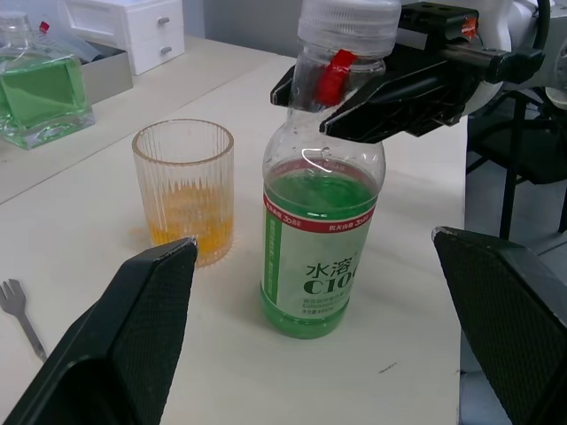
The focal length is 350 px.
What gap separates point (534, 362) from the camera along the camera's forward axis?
6.2cm

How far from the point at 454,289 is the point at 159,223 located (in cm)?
21.9

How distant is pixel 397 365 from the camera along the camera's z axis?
23.0 cm

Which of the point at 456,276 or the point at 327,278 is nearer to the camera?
the point at 456,276

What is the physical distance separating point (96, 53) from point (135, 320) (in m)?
0.590

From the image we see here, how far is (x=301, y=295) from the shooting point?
213mm

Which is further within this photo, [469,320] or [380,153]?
[380,153]

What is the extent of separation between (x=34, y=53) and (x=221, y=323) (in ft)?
1.172

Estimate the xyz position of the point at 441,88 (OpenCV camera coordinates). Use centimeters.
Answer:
(6.9, -5.3, 15.0)

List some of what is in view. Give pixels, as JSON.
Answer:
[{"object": "ribbed clear glass", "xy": [183, 189]}, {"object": "little yellow-orange liquid", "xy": [191, 232]}]

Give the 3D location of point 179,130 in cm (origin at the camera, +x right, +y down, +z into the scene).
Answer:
(-7.8, -6.1, 26.8)

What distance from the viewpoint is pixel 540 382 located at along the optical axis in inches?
2.40

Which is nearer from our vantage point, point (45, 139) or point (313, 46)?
point (313, 46)

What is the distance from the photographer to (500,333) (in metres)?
0.071

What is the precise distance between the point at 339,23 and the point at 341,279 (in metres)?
0.137

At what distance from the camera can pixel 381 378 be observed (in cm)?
22.2

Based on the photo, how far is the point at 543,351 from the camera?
60 millimetres

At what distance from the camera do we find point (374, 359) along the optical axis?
23.2cm
